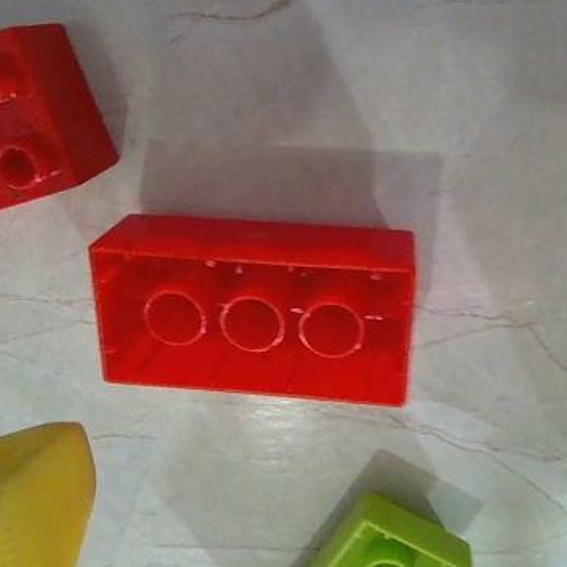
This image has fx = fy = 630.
Which direction, up or down in its own view, must the hand go to point right at the lime-green lego seen at (385, 551)? Down
With respect to the gripper, is the red studded plastic brick seen at (289, 310) located on the left or on the right? Left
Please report the distance between the lens and the red studded plastic brick seen at (289, 310). About 12.5 cm
How far to the left or right of where the gripper is pointing is the lime-green lego seen at (385, 551)? 1.0 cm to the right
How far forward is the lime-green lego seen at (385, 551), measured from the fingertips along where the gripper points? About 3.5 cm
